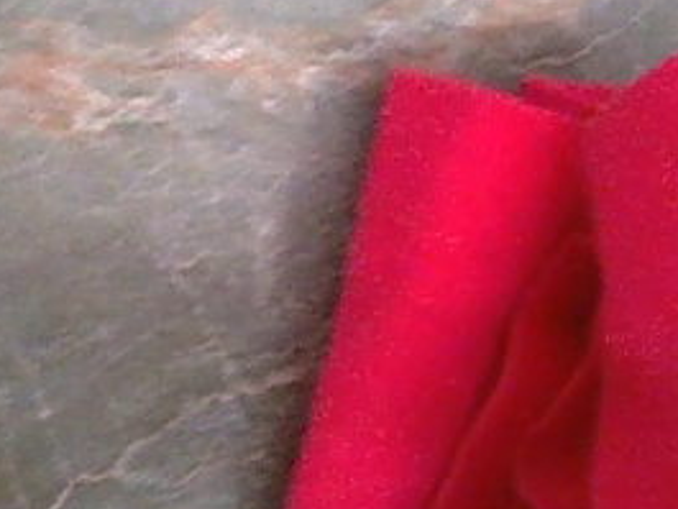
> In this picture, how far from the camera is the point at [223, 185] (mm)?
roughly 109 millimetres
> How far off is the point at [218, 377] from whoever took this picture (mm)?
roughly 113 millimetres
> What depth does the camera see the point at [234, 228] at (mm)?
roughly 111 millimetres
